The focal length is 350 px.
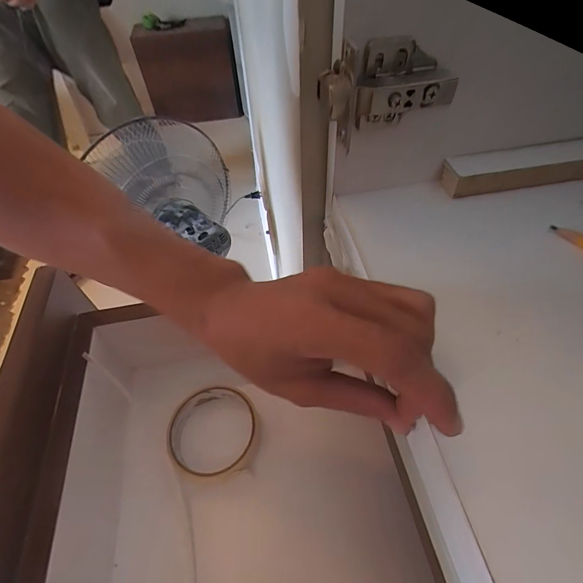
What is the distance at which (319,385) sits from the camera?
7.33 inches

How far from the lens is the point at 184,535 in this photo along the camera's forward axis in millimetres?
306

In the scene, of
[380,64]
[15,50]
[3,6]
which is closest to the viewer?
[380,64]

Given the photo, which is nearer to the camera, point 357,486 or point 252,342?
point 252,342

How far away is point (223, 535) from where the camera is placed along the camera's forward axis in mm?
305

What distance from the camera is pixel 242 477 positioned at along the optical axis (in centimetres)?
32.5

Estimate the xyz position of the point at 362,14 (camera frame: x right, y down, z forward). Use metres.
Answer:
(0.034, -0.132, 0.166)

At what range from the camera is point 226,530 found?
12.09 inches

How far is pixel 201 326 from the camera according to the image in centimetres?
21.0

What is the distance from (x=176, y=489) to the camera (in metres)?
0.32

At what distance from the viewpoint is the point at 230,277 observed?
0.743ft

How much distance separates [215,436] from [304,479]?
0.319 feet

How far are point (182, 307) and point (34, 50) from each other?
1131 millimetres

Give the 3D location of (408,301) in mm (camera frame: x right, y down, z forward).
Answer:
(58, 5, 172)

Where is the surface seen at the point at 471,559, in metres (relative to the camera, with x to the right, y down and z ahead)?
(0.089, 0.132, 0.171)

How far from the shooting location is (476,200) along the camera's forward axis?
0.28 meters

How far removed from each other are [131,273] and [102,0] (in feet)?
3.95

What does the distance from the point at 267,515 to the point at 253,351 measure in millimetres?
216

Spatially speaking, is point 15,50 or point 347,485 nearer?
point 347,485

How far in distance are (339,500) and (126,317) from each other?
0.26 meters

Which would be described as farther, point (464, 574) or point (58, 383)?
point (58, 383)

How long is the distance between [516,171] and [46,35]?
3.972ft

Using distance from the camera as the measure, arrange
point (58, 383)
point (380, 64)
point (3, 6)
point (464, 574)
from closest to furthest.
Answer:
point (464, 574) → point (380, 64) → point (58, 383) → point (3, 6)
